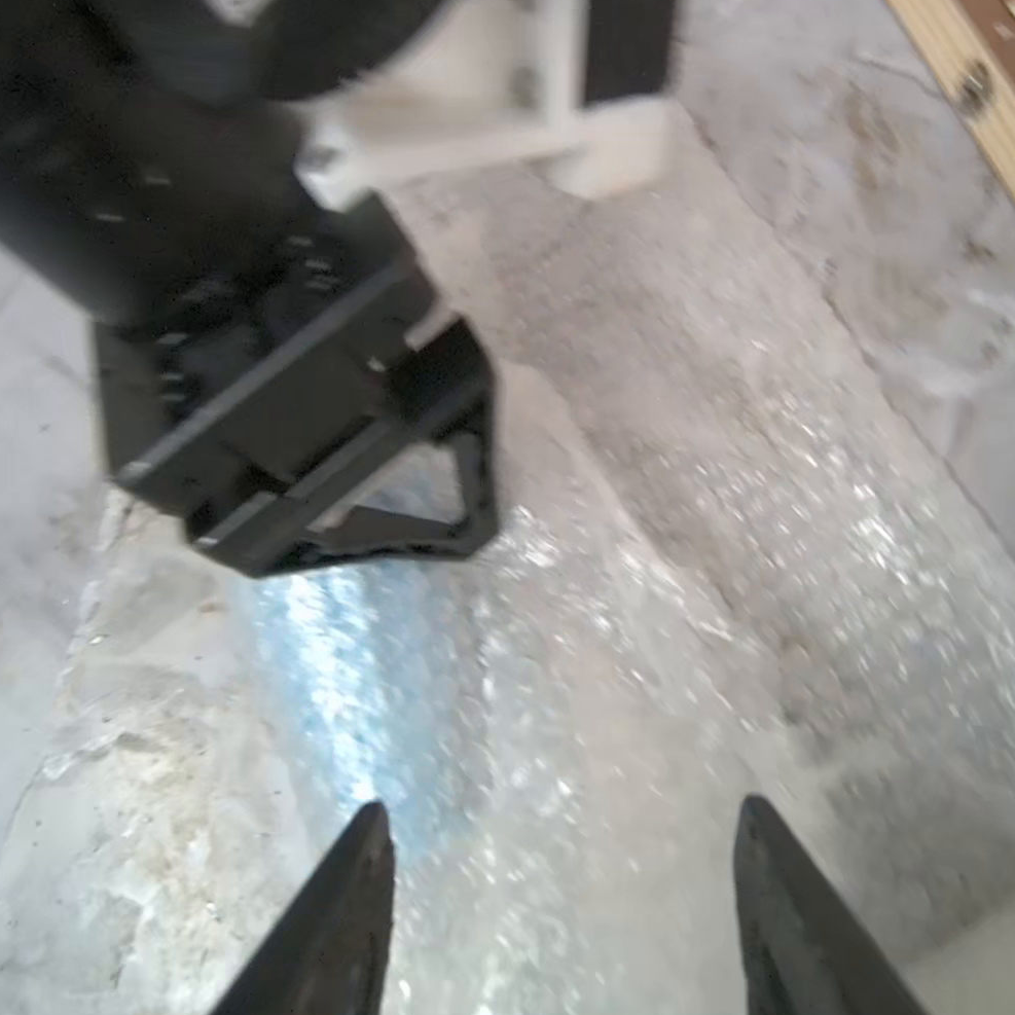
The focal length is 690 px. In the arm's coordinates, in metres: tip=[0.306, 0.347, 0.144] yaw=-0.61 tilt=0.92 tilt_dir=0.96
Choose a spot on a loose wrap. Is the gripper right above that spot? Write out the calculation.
Loose wrap: at (660, 630)
Where the gripper would land: (569, 821)
Offset right in the picture: about 0.029 m
Offset up in the picture: about 0.052 m
Picture right, in the arm's axes = (cos(yaw), sin(yaw)) = (cos(-0.61), sin(-0.61)) = (0.820, -0.573)
Picture up, in the arm's axes = (-sin(yaw), cos(yaw)) = (0.573, 0.820)
Move = offset right * picture right + offset up * picture up = 0.029 * (0.820, -0.573) + 0.052 * (0.573, 0.820) = (0.054, 0.026) m
Target = tip + move = (0.306, 0.347) + (0.054, 0.026) = (0.360, 0.373) m
Length of the move = sqrt(0.054^2 + 0.026^2) = 0.060 m
Lined up (within 0.02 m)? 0.060 >= 0.02, so no
